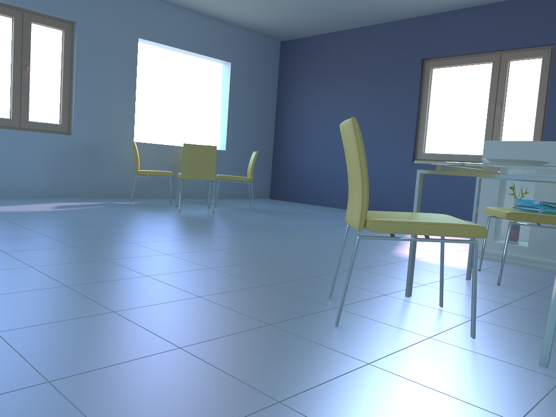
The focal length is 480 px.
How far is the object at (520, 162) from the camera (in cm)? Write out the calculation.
Endpoints: (483, 160), (548, 163)
Actual size ≈ 25.4 cm
Size in the image = √((548 - 483)² + (163 - 160)²) = 65 px
Depth = focal length × actual size / size in the image = 480 × 25.4 / 65 = 187.6 cm
